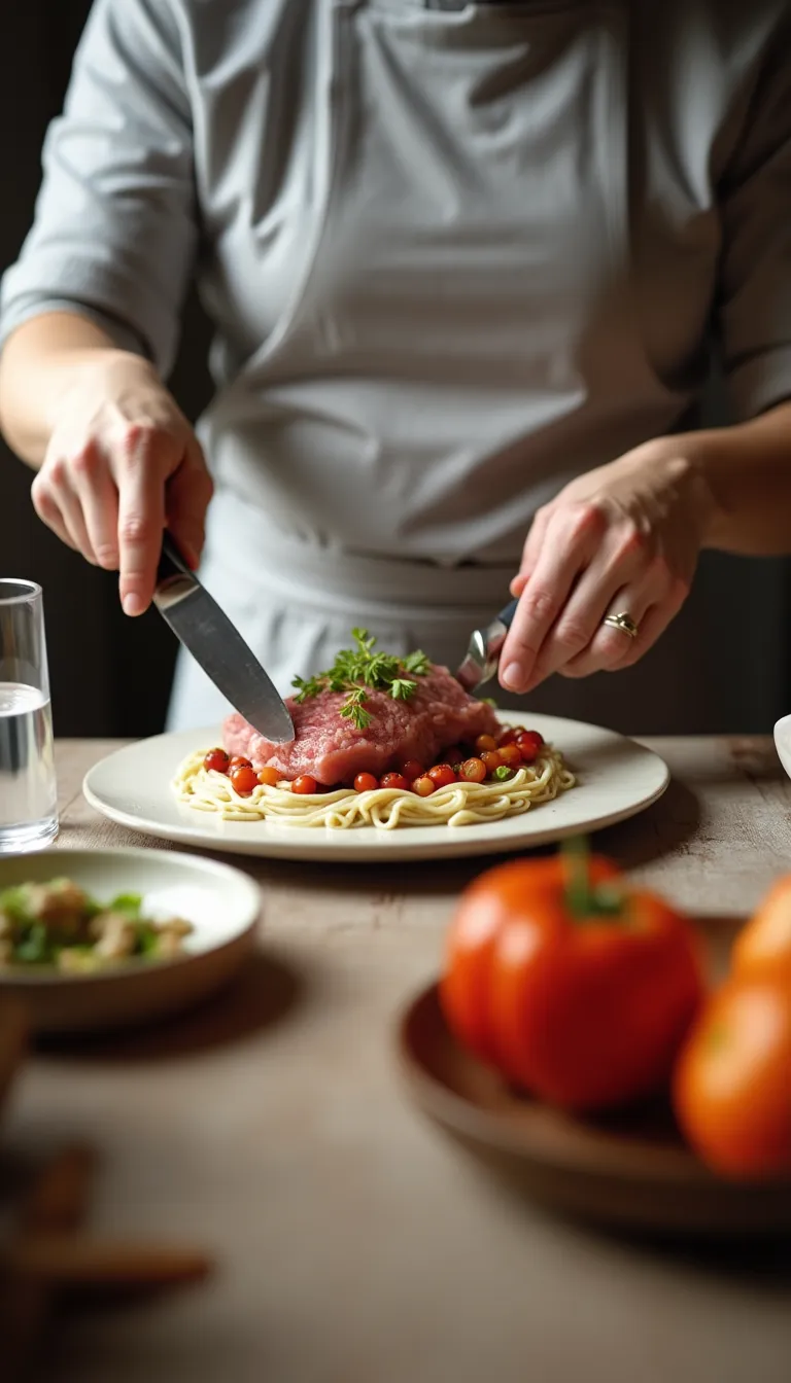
<question>What is the true length of the raw meat fillet at <378, 738>, not its size in pixels (cm)?</question>
<answer>approx. 13 cm</answer>
<question>how long is the thing, the large white plate at <574, 812>
I need it in cm.</question>
<answer>approx. 27 cm</answer>
<question>Distance of the knife at <217, 647> relative to the raw meat fillet at <378, 738> (cm)?</question>
<answer>approx. 9 cm</answer>
